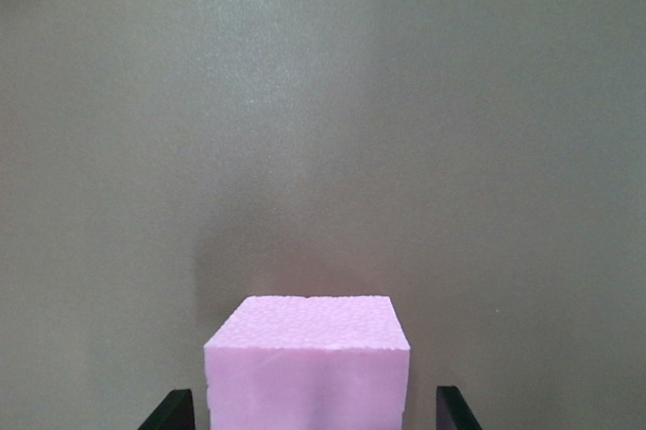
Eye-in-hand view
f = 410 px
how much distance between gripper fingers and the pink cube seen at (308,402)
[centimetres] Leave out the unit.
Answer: 4.3
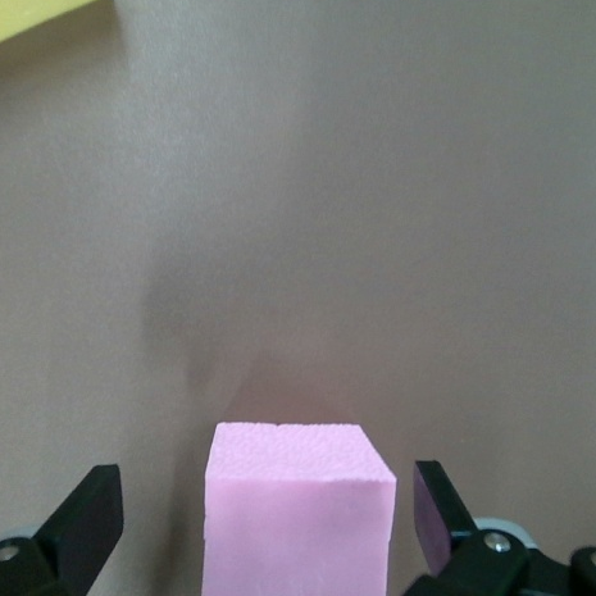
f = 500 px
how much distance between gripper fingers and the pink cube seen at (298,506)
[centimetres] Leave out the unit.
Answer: 2.1
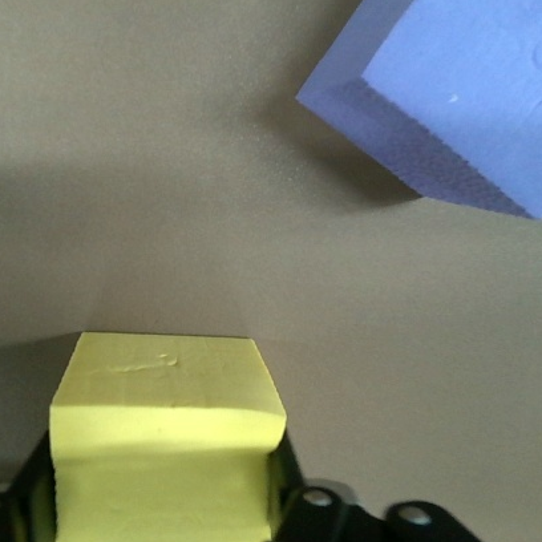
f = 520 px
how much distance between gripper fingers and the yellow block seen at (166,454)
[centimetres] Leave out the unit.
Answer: 3.1
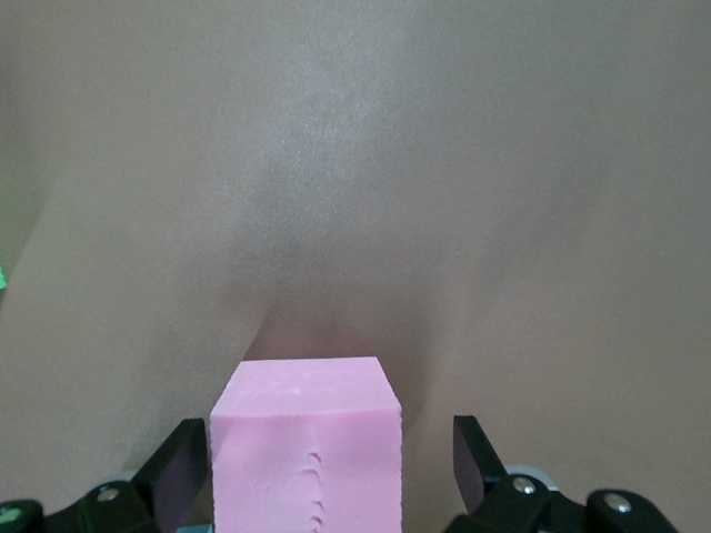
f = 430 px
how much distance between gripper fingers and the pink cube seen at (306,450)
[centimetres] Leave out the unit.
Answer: 2.3
